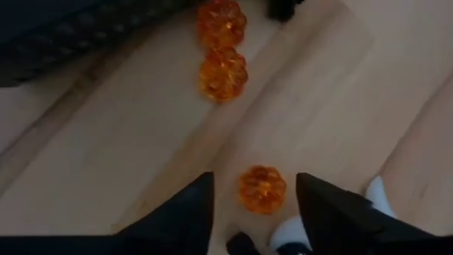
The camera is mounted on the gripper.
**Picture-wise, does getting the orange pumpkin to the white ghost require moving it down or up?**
down

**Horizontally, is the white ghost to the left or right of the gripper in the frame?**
right

